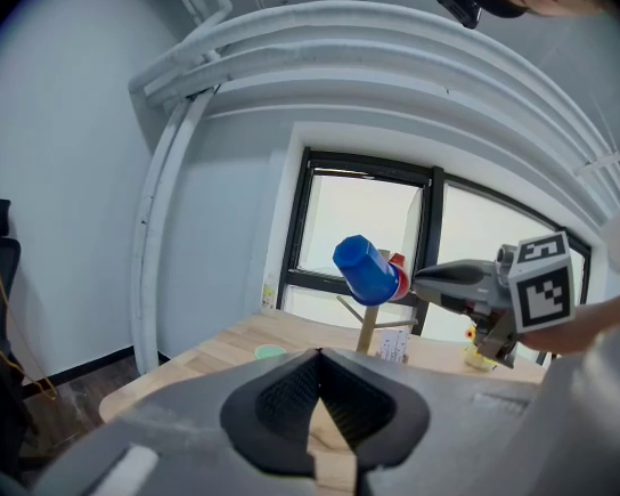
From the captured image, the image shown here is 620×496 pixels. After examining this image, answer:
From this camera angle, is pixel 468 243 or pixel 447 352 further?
pixel 468 243

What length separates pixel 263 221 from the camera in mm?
845

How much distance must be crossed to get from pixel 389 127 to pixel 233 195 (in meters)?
0.935

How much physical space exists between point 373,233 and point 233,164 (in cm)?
97.2

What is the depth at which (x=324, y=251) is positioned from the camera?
3.760ft

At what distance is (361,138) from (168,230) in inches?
54.58

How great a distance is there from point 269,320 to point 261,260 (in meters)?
0.296

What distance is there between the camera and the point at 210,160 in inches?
38.19

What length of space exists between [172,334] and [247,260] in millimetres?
853

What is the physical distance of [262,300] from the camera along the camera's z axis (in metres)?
0.768

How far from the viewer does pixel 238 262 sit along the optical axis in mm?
874

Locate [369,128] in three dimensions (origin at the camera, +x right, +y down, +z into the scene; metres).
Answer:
(0.317, -0.652, 0.806)

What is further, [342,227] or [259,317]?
[342,227]

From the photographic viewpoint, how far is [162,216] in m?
0.791

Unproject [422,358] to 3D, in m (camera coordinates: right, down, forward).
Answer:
(0.415, 0.402, 0.490)

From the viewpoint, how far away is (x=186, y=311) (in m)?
0.926

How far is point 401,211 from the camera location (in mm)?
1063

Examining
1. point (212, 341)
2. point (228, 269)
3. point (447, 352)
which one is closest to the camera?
point (212, 341)

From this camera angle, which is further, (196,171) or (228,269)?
(196,171)

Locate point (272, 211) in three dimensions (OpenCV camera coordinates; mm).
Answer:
(-184, -183, 842)

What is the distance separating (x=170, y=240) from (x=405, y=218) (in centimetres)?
158.7

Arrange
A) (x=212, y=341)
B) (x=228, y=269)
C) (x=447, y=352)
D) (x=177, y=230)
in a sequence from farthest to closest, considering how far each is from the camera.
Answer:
(x=177, y=230) → (x=228, y=269) → (x=447, y=352) → (x=212, y=341)

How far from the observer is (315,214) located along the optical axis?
117.2 centimetres
